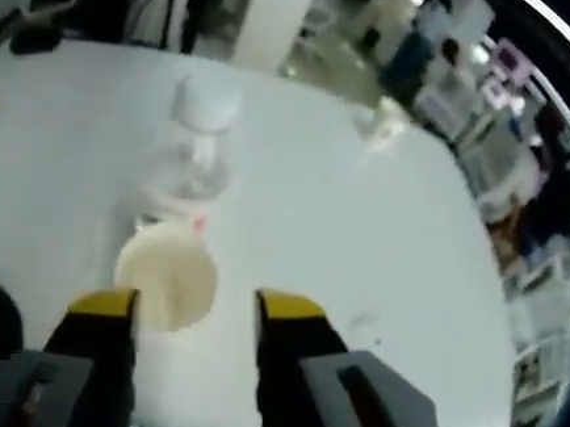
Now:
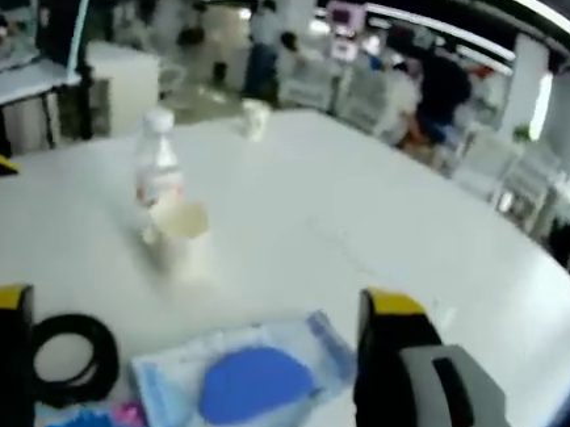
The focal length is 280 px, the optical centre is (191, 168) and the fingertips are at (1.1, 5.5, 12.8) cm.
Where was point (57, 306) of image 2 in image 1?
out of view
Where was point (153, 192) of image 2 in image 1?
[155, 210]
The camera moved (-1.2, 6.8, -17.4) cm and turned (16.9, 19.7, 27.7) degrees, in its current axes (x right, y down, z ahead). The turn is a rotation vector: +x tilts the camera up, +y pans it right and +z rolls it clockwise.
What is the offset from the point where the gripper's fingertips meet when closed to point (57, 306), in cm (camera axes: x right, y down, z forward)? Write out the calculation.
In image 1: out of view, so can't triangulate
Depth by eye ≈ 26.4 cm
Right of the camera ≈ -15.4 cm
Down from the camera ≈ 15.8 cm
From the fingertips = (right, down, depth) - fingertips = (-15.4, 15.8, 26.4) - (1.1, 5.5, 12.8) = (-16.5, 10.3, 13.6) cm
Is that point where the fingertips would close? no
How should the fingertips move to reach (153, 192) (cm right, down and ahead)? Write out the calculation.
In image 1: (155, 210)
Lens distortion: small
With the camera's turn undone = (155, 210) rotated by (-16.9, -19.7, -27.7) degrees = (95, 349)
Shift in y = 349 - 192 = 157 px
Pixels from centre = 349 - 168 = 181 px
Depth = (focal length * move down - pixels from centre * move ahead) / shift = (280 * 6.8 - 181 * (-17.4)) / 157 = (1904 - (-3149.4)) / 157 = 5053.4 / 157 = 32.2 cm
Right of the camera = (x - centre x) * depth / focal length = (153 - 191) * 32.2 / 280 = -4.4 cm
Down from the camera = (y - centre y) * depth / focal length = (192 - 168) * 32.2 / 280 = 2.8 cm
From the fingertips = (right, down, depth) - fingertips = (-4.4, 2.8, 32.2) - (1.1, 5.5, 12.8) = (-5.5, -2.7, 19.4) cm
Is that point where the fingertips would close? no
